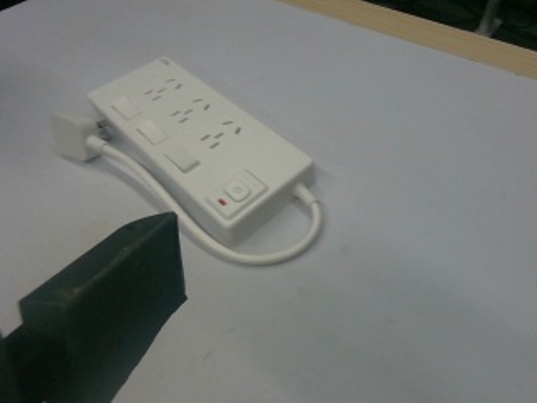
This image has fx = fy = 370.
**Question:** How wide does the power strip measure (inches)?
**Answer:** It's about 3.5 inches across.

